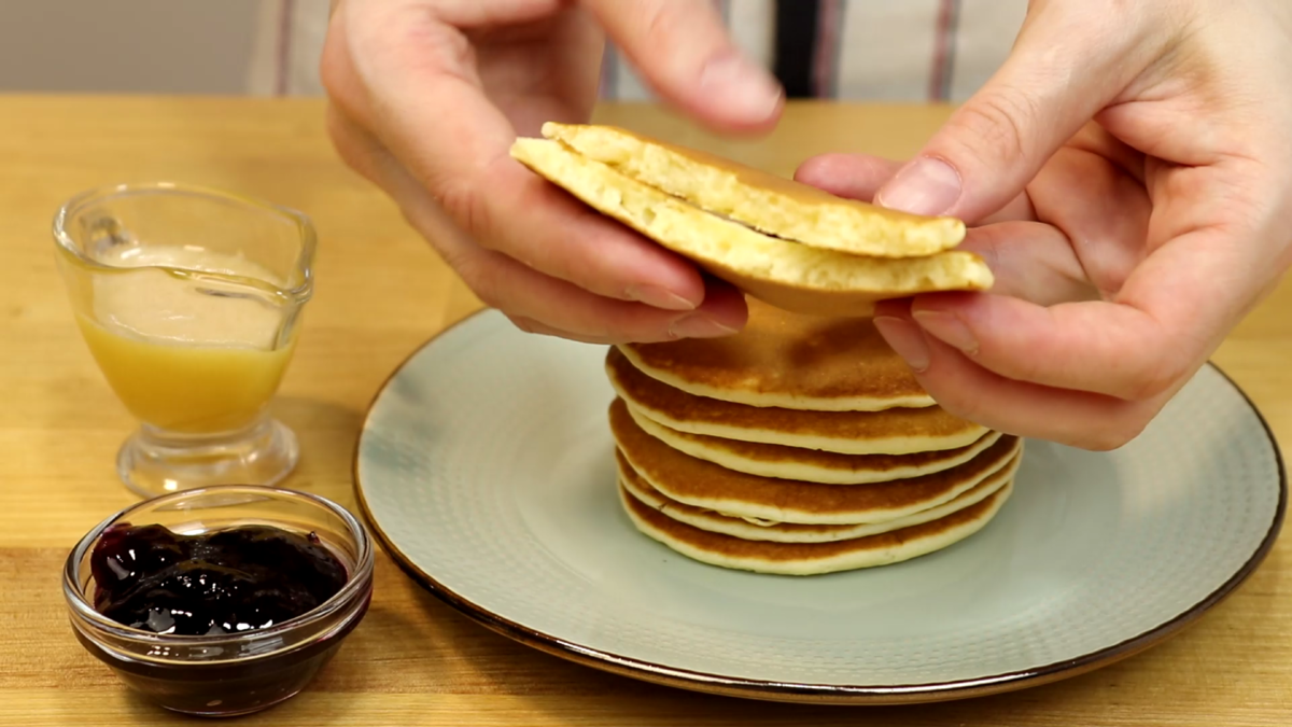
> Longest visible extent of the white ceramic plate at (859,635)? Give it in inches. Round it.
10 inches
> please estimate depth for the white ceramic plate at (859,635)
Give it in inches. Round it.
20 inches
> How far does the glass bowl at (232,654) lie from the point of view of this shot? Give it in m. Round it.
0.46 metres
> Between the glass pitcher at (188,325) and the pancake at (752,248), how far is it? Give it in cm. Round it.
20 centimetres
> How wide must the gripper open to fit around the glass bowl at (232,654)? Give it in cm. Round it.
7 centimetres
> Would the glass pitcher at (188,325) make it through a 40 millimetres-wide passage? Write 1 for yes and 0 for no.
0
